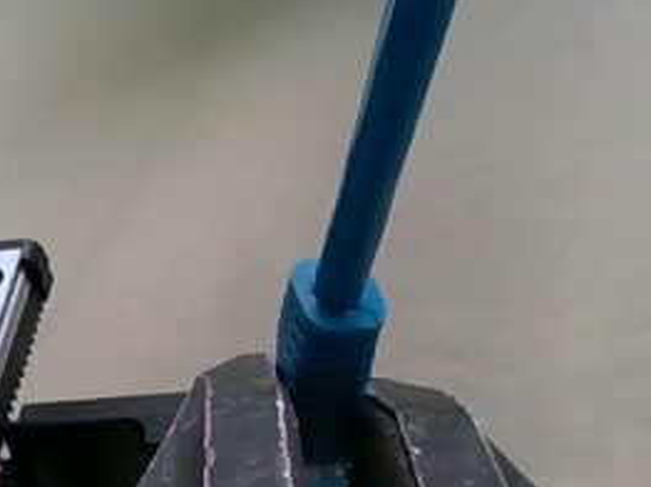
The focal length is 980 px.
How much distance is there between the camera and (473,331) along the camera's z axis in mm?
157

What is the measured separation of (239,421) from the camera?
79mm

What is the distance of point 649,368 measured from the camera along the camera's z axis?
13.8 centimetres

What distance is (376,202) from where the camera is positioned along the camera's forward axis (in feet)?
0.26

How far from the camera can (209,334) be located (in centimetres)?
19.1

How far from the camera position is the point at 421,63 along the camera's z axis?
0.245 ft

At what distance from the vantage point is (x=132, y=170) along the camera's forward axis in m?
0.23

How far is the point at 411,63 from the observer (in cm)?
7.5

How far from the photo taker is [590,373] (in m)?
0.14

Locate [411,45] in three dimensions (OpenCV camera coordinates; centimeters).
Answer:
(0.6, -1.4, 7.4)

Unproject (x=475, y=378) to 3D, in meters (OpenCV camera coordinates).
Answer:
(0.023, 0.021, 0.153)
